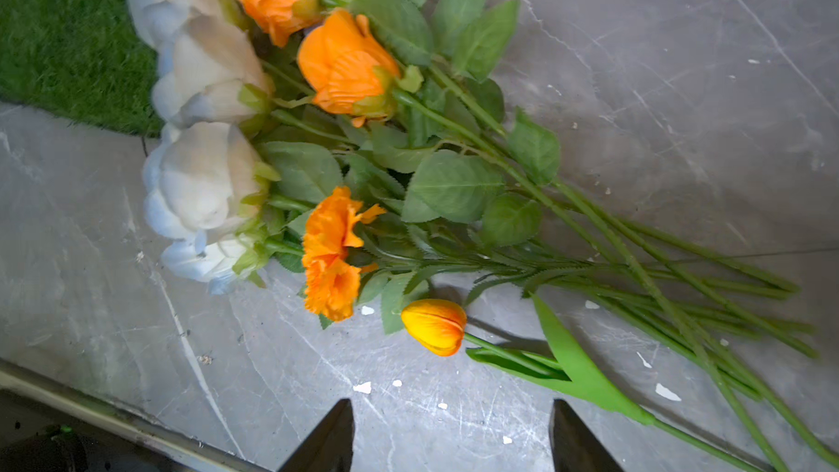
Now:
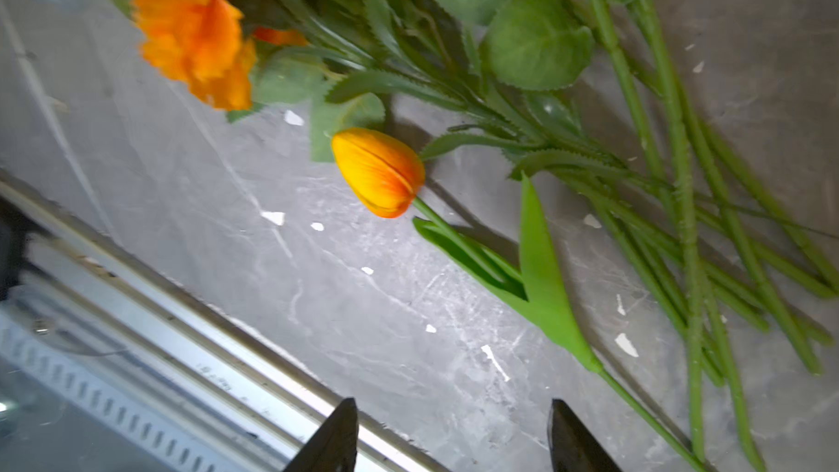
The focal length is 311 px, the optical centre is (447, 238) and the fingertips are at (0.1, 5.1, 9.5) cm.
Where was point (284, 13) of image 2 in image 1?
[370, 256]
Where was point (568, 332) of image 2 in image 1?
[615, 397]
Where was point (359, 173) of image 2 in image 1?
[425, 330]
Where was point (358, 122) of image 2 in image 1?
[413, 297]
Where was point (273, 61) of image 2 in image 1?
[365, 283]
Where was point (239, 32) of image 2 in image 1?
[359, 278]
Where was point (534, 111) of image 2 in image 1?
[520, 253]
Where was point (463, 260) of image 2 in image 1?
[513, 367]
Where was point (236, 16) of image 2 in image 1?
[357, 271]
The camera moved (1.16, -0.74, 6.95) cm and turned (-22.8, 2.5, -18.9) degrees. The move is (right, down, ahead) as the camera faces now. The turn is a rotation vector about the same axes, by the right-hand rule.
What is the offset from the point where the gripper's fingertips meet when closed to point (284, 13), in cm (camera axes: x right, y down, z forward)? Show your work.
Same point in image 1: (370, 256)
Lens distortion: small, but non-square pixels can throw off triangulation
Depth by eye ≈ 11.8 cm
Right of the camera ≈ -6.2 cm
Down from the camera ≈ -8.0 cm
Offset = (right, down, depth) - fingertips = (-6.2, -8.0, 11.8) - (0.1, 5.1, 9.5) = (-6.3, -13.1, 2.3) cm
Would the fingertips close on that exact spot? no
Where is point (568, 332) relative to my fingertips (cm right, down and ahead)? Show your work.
Same point in image 1: (615, 397)
Lens distortion: small, but non-square pixels can throw off triangulation
Depth by eye ≈ 15.3 cm
Right of the camera ≈ 5.9 cm
Down from the camera ≈ 4.3 cm
Offset = (right, down, depth) - fingertips = (5.9, 4.3, 15.3) - (0.1, 5.1, 9.5) = (5.8, -0.8, 5.8) cm
Would the fingertips close on that exact spot? no
